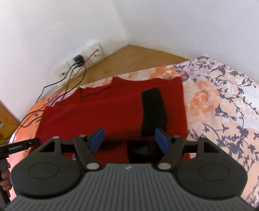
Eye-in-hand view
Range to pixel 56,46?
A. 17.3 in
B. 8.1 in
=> A
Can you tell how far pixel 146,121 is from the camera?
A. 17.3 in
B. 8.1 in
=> B
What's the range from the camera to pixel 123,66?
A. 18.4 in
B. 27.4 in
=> A
